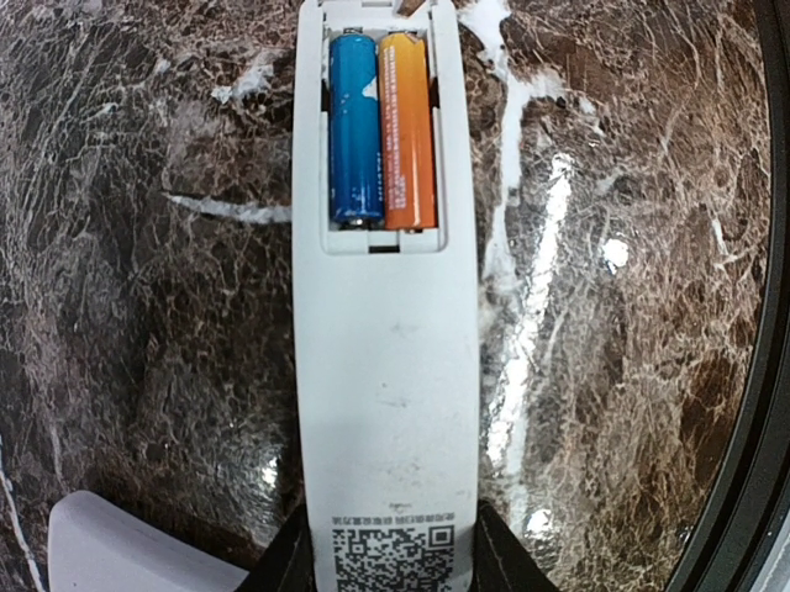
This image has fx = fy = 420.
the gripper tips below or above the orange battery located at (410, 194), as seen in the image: below
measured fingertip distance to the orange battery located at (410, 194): 2.9 in
